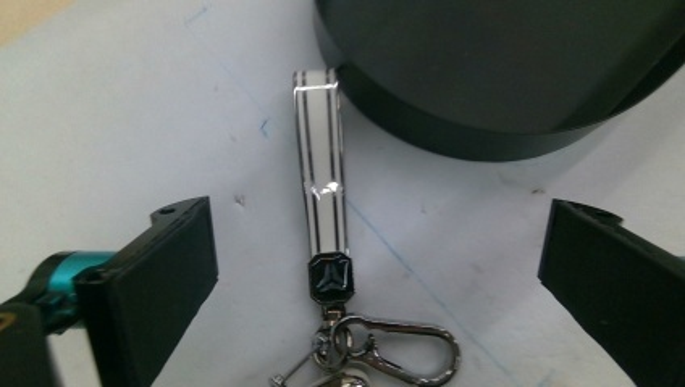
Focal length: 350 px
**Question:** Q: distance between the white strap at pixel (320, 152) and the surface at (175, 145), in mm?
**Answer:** approx. 67 mm

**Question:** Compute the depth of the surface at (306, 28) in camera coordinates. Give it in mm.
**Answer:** approx. 162 mm

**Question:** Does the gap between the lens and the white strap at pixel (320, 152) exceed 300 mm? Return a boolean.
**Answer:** false

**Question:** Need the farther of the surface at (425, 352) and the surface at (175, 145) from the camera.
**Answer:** the surface at (175, 145)

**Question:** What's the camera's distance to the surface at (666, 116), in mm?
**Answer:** approx. 147 mm

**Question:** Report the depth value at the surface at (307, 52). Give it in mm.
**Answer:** approx. 158 mm

